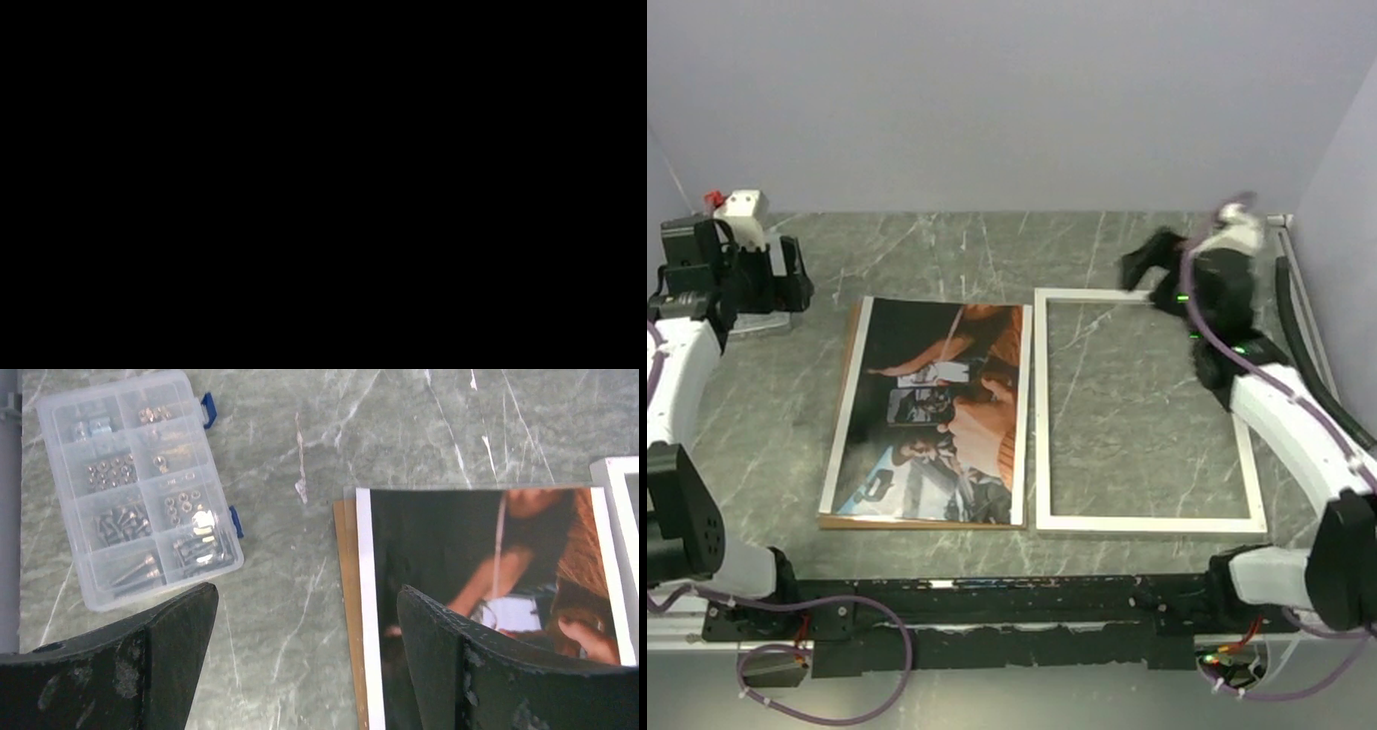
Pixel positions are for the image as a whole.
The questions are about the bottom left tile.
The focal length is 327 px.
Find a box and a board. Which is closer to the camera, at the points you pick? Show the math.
Box: pixel (138, 485), depth ≈ 28.8 cm
Board: pixel (349, 580), depth ≈ 33.6 cm
Comparison: 28.8 < 33.6
Closer to the camera: box
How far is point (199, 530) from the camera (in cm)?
28.7
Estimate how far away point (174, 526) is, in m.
0.28
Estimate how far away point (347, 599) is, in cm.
33.3
